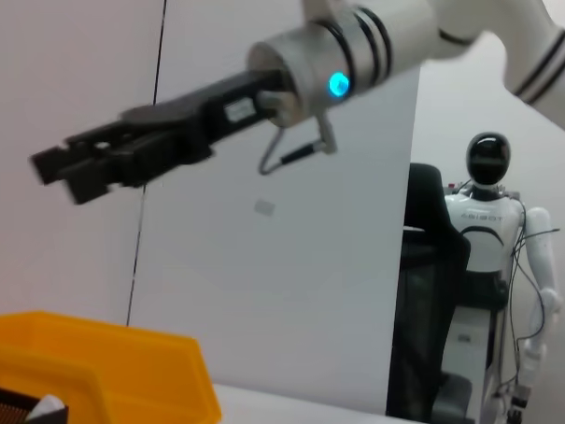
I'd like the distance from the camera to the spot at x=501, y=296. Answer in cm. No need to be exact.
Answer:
234 centimeters
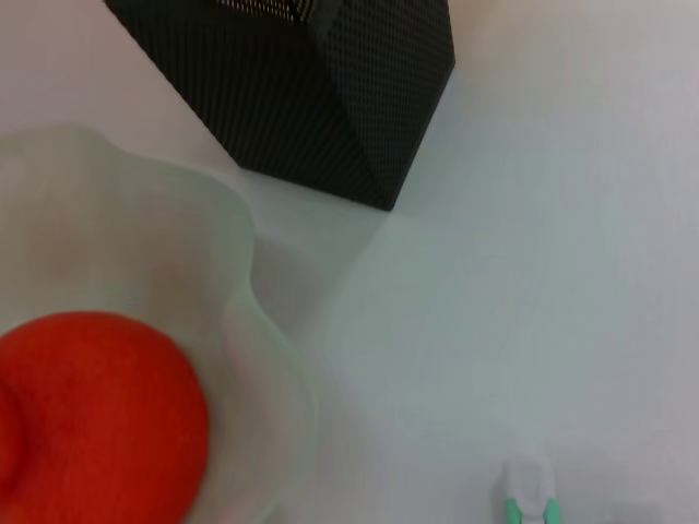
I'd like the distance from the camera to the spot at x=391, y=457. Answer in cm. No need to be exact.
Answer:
23 centimeters
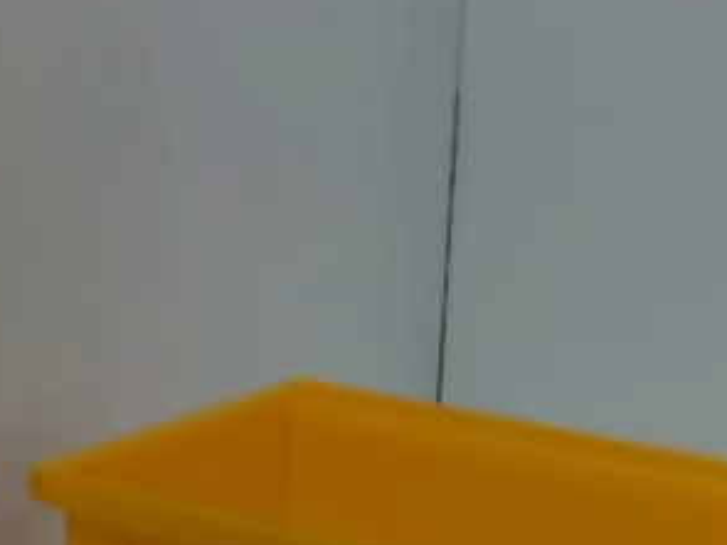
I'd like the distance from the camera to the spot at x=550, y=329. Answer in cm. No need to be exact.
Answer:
81 centimeters
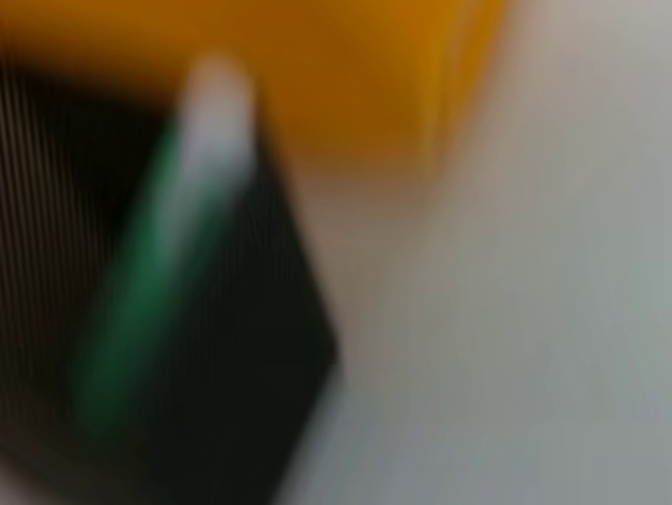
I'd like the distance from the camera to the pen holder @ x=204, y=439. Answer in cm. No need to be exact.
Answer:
25 centimeters
